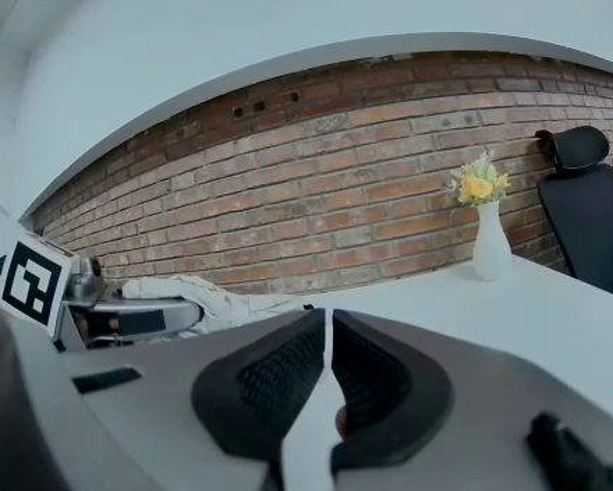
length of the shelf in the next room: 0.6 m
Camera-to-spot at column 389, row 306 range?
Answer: approx. 513 mm
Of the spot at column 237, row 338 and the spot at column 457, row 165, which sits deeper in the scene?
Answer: the spot at column 457, row 165
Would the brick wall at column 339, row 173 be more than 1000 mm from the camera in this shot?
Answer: no
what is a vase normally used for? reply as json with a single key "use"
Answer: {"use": "holding flowers"}
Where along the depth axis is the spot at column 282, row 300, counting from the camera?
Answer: approx. 241 mm
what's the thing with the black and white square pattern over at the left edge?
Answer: it's a white panel with a black and white square marker printed on it.
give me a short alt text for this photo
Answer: gripper's view of a white table by a brick wall
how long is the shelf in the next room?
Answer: 0.6 m
